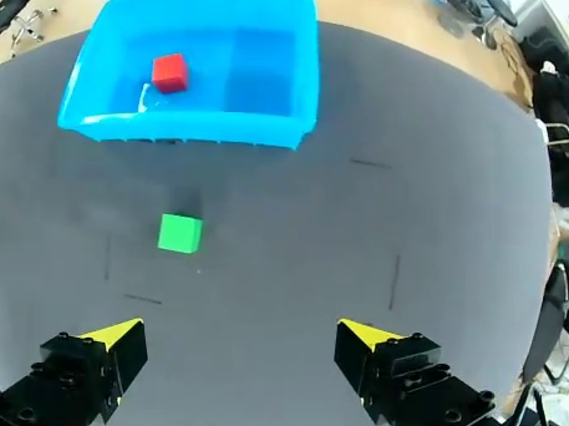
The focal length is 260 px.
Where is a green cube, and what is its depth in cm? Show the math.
Pixel: (179, 232)
Edge pixels: (177, 250), (182, 216)
Size in the image = sqrt((182 - 177)^2 + (250 - 216)^2) = 34 px
Physical size ≈ 3.0 cm
Distance from the camera = focal length * physical size / size in the image = 260 * 3.0 / 34 = 22.9 cm
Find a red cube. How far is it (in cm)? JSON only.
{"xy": [171, 79], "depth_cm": 21.6}
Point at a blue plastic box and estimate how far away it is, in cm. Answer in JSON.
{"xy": [245, 36], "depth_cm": 23.8}
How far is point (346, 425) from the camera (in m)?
0.239
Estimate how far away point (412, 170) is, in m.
0.235
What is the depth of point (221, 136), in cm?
22.5
